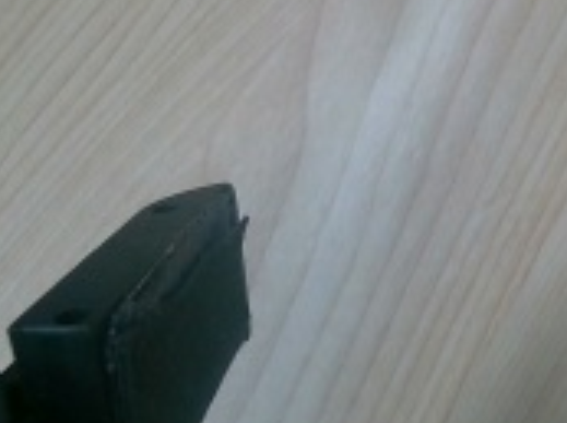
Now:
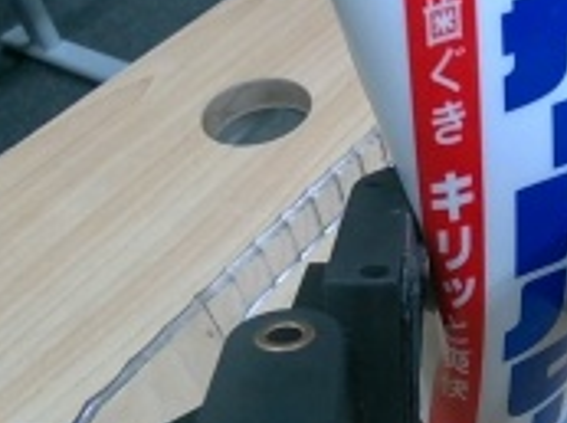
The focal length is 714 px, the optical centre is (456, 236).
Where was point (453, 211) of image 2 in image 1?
moved
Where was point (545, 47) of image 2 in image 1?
moved
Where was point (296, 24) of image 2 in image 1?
out of view
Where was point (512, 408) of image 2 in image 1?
out of view
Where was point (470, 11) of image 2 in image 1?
out of view
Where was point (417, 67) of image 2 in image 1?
moved
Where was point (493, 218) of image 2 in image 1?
out of view
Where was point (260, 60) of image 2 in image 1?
out of view
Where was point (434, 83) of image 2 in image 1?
moved
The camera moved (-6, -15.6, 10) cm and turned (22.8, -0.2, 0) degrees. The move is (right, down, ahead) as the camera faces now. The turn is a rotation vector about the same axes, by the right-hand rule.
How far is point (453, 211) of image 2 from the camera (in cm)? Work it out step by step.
In image 1: it moved, so can't triangulate
Estimated depth ≈ 8.8 cm
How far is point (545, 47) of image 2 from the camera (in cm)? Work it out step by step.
In image 1: it moved, so can't triangulate
Estimated depth ≈ 7.8 cm
